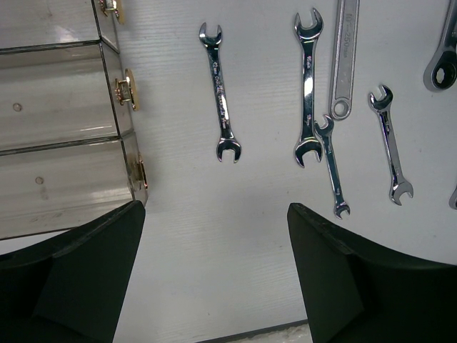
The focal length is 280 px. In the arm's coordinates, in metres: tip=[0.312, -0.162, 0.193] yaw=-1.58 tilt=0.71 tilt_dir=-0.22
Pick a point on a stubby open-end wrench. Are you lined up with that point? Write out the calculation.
Stubby open-end wrench: pixel (227, 142)
Where the gripper would land, going straight down: (194, 161)
Offset right in the picture ≈ 0.038 m
Offset up in the picture ≈ 0.020 m
Picture right, in the arm's axes = (cos(yaw), sin(yaw)) = (cos(-1.58), sin(-1.58)) = (-0.009, -1.000)
Picture up, in the arm's axes = (-sin(yaw), cos(yaw)) = (1.000, -0.009)
Move = offset right × picture right + offset up × picture up = 0.038 × (-0.009, -1.000) + 0.020 × (1.000, -0.009) = (0.020, -0.038) m
Target = tip + move = (0.312, -0.162) + (0.020, -0.038) = (0.332, -0.200) m
Length of the move = √(0.020² + (-0.038)²) = 0.043 m
Lined up (within 0.02 m)? 0.043 ≥ 0.02, so no
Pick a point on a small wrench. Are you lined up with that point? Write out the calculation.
Small wrench: pixel (340, 103)
Where the gripper would land, going straight down: (194, 161)
Offset right in the picture ≈ 0.170 m
Offset up in the picture ≈ 0.066 m
Picture right, in the arm's axes = (cos(yaw), sin(yaw)) = (cos(-1.58), sin(-1.58)) = (-0.009, -1.000)
Picture up, in the arm's axes = (-sin(yaw), cos(yaw)) = (1.000, -0.009)
Move = offset right × picture right + offset up × picture up = 0.170 × (-0.009, -1.000) + 0.066 × (1.000, -0.009) = (0.064, -0.171) m
Target = tip + move = (0.312, -0.162) + (0.064, -0.171) = (0.376, -0.333) m
Length of the move = √(0.064² + (-0.171)²) = 0.183 m
Lined up (within 0.02 m)? 0.183 ≥ 0.02, so no
